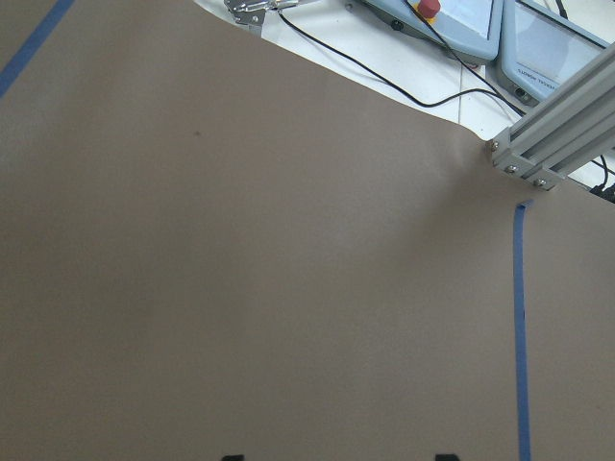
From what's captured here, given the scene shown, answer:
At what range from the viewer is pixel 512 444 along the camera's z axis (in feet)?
0.982

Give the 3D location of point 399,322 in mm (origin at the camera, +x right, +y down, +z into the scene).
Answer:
(63, 61, 308)

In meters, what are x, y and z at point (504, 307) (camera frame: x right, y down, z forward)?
(0.152, 0.058, 0.346)

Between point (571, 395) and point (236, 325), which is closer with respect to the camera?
point (236, 325)

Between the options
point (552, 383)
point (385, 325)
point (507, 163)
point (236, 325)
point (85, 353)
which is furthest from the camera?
point (507, 163)

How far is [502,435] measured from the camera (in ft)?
0.982

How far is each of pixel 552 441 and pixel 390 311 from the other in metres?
0.146

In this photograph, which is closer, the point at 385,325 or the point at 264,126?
the point at 385,325

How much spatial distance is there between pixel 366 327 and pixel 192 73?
0.224 meters

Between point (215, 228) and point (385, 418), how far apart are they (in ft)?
0.525

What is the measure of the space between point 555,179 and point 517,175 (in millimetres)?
33

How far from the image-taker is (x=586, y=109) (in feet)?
1.102

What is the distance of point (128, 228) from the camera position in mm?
269

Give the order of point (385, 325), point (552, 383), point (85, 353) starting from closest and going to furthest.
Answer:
point (85, 353) → point (385, 325) → point (552, 383)

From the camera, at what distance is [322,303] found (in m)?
0.294

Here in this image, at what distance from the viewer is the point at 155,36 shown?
0.336 meters

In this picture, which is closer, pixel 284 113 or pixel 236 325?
pixel 236 325

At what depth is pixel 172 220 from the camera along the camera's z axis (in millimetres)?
281

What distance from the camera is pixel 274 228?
0.304 m

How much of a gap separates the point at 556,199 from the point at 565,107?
4.48 inches

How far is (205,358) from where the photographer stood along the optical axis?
25.4 cm

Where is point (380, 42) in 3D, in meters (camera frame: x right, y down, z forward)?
(0.096, -0.254, 0.597)

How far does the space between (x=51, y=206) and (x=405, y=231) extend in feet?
0.787
